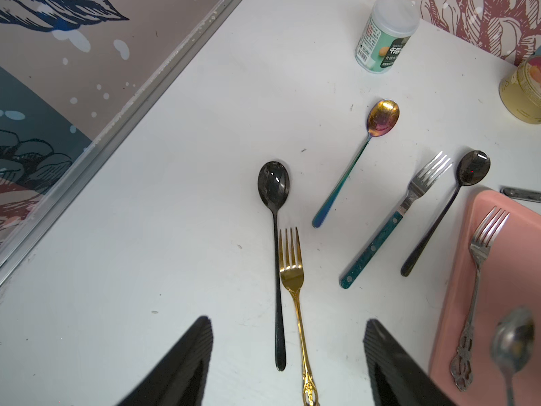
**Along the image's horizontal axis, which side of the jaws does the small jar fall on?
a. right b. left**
a

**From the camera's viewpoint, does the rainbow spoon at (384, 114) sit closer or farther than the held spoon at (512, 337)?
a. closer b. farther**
b

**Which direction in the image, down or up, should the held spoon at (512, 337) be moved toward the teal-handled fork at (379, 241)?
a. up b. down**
a

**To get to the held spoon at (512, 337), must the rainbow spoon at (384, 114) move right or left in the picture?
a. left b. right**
b

